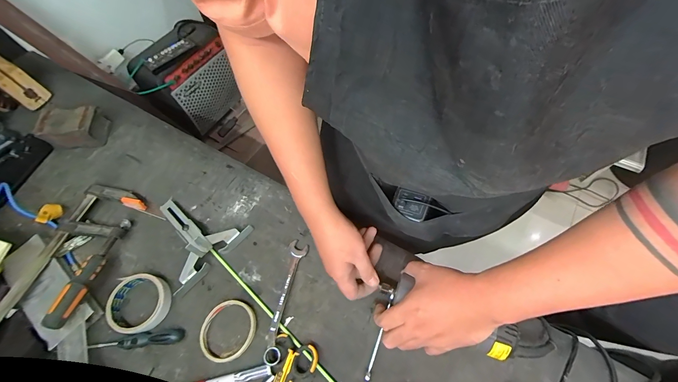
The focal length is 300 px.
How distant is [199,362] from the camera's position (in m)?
0.456

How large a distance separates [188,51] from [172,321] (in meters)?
0.838

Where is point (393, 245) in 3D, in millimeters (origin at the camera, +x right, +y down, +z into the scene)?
(95, 96, 529)

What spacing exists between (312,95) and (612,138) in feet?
0.628

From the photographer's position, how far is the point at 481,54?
0.121 m

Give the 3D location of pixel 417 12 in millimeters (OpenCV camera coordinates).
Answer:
(45, -101, 172)

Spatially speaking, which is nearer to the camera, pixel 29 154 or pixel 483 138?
pixel 483 138

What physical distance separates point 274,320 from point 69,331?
31.1 cm

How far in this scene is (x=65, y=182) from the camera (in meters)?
0.620

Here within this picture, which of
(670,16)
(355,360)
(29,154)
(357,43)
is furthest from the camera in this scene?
(29,154)

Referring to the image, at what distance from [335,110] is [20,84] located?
0.846 m

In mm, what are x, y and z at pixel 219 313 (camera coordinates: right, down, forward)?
(-193, 197, 487)

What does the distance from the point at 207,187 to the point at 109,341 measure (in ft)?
0.948

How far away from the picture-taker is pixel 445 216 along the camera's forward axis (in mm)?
403

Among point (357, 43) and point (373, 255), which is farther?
point (373, 255)

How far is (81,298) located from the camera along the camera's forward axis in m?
0.470

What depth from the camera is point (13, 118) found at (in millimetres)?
694

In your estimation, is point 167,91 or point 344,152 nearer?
point 344,152

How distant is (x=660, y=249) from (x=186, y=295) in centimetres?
59.3

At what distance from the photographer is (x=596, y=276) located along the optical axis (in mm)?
281

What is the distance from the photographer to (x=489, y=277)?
35.7 cm

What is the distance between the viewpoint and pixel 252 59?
33.3 centimetres

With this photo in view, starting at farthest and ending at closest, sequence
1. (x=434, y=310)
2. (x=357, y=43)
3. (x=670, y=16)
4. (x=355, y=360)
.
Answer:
(x=355, y=360)
(x=434, y=310)
(x=357, y=43)
(x=670, y=16)
